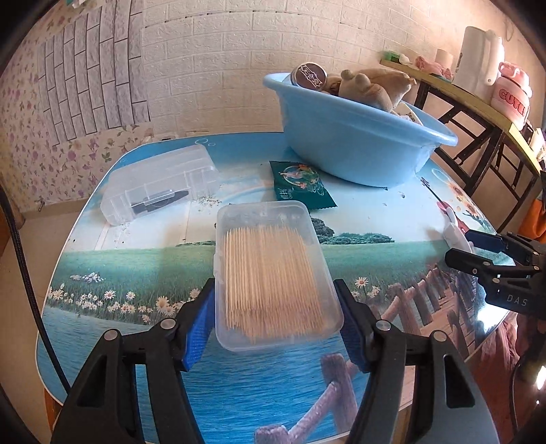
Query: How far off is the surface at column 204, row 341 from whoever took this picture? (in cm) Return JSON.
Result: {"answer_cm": 8.2}
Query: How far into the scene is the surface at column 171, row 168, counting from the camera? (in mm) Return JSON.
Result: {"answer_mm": 167}
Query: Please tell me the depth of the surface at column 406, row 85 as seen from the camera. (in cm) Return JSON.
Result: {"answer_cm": 11.1}
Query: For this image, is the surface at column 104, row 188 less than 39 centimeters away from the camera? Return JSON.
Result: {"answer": true}
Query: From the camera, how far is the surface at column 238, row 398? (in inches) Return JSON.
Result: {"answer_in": 3.3}
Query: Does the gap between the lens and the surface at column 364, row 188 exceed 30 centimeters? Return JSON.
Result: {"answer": false}
